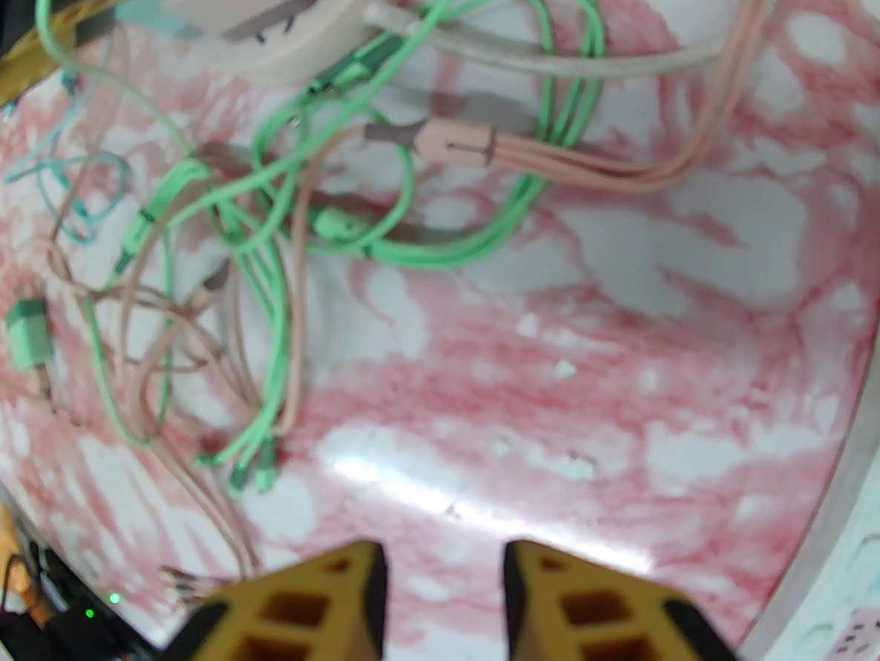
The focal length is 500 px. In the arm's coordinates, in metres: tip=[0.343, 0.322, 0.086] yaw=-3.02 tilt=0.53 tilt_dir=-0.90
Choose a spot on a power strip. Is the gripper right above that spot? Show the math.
Power strip: pixel (298, 48)
Spot straight below the gripper: (521, 452)
Error right in the image ~ -0.066 m
Error up in the image ~ 0.142 m
Image right, in the arm's axes = (cos(yaw), sin(yaw)) = (cos(-3.02), sin(-3.02)) = (-0.993, -0.121)
Image up, in the arm's axes = (-sin(yaw), cos(yaw)) = (0.121, -0.993)
Move = error right * image right + error up * image up = -0.066 * (-0.993, -0.121) + 0.142 * (0.121, -0.993) = (0.083, -0.133) m
New position = tip + move = (0.343, 0.322) + (0.083, -0.133) = (0.426, 0.189) m
Distance to move = sqrt(0.083**2 + (-0.133)**2) = 0.157 m
Lined up (within 0.02 m)? 0.157 >= 0.02, so no
